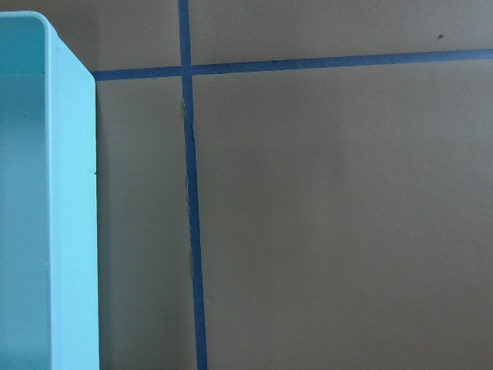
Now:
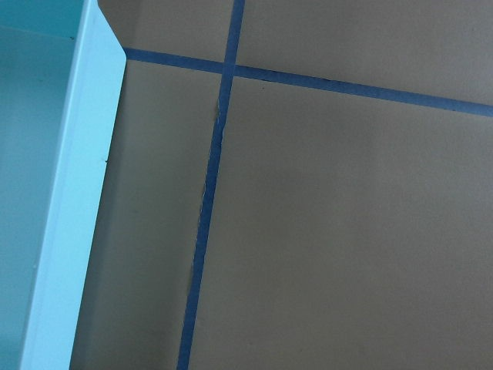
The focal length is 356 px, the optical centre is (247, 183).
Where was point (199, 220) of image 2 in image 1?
[188, 209]
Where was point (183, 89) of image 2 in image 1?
[150, 96]
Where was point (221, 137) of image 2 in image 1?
[192, 131]
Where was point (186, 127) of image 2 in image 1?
[160, 129]
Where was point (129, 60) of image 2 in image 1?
[97, 82]
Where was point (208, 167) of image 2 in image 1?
[186, 160]
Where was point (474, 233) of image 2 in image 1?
[437, 167]
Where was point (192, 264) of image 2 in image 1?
[190, 248]
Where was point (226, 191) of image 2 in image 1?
[206, 178]
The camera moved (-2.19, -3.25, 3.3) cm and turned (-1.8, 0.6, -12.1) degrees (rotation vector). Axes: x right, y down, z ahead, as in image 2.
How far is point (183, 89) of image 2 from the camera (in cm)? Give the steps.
Match in image 1: (150, 96)
Lens distortion: small
With the camera's turn undone = (150, 96) rotated by (1.8, -0.6, 12.1) degrees = (167, 65)
Parallax in y = 65 - 89 = -24 px
Pixels from centre = 65 - 183 = -118 px
Depth = (focal length * move down - pixels from centre * move ahead) / parallax = (356 * (-3.25) - (-118) * 3.3) / (-24) = (-1157 - (-389.4)) / (-24) = -767.6 / (-24) = 32.0 cm
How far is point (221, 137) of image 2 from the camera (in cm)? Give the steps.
Match in image 1: (192, 131)
Lens distortion: small
With the camera's turn undone = (192, 131) rotated by (1.8, -0.6, 12.1) degrees = (201, 109)
Parallax in y = 109 - 137 = -28 px
Pixels from centre = 109 - 183 = -74 px
Depth = (focal length * move down - pixels from centre * move ahead) / parallax = (356 * (-3.25) - (-74) * 3.3) / (-28) = (-1157 - (-244.2)) / (-28) = -912.8 / (-28) = 32.6 cm
